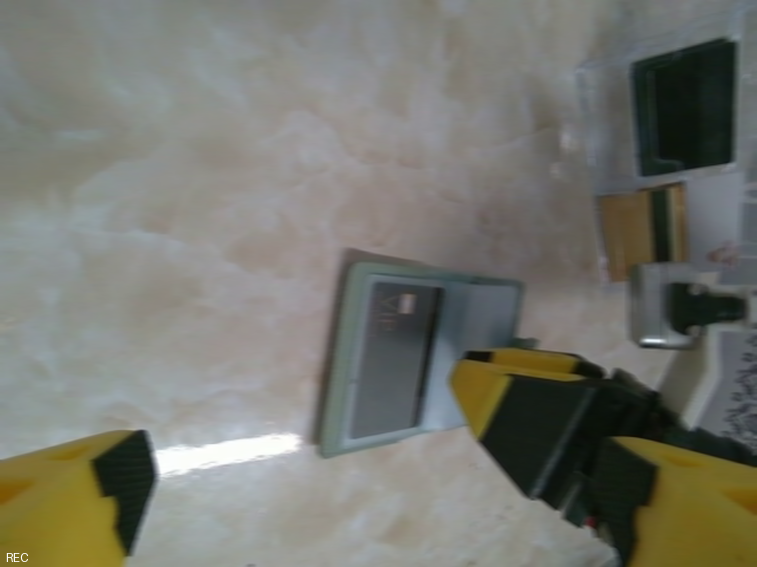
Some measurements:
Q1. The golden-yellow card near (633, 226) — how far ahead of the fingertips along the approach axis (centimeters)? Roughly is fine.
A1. 28

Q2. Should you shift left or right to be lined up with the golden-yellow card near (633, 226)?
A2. right

